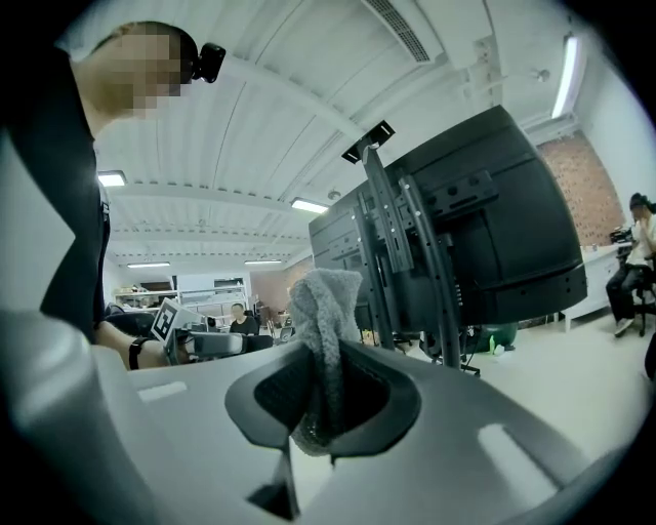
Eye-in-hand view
Which one is closer to the lens, the cloth at pixel column 323, row 317 or the stand at pixel column 405, row 248, in this image? Answer: cloth
Is it the case that point column 299, row 184 is closer to the camera than point column 360, row 232? (Y/N) Answer: N.
Which is closer: point column 421, row 246, point column 253, row 190? Answer: point column 421, row 246
How much is the distance from the cloth at pixel column 323, row 317 to the stand at pixel column 405, row 248? (Unit: m) Answer: 0.45
Depth estimate for point column 403, row 138, please. (Unit: m) Answer: 1.55
